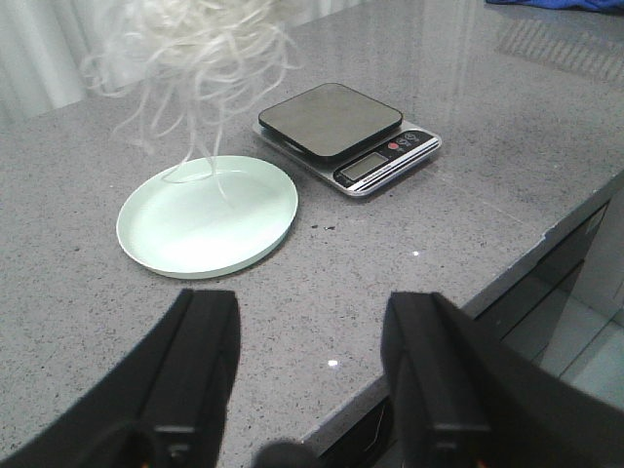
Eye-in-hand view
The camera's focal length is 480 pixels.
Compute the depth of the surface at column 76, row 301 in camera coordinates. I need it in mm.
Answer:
433 mm.
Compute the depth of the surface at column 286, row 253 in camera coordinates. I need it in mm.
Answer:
460 mm.
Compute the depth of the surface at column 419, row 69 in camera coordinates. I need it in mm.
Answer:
748 mm.
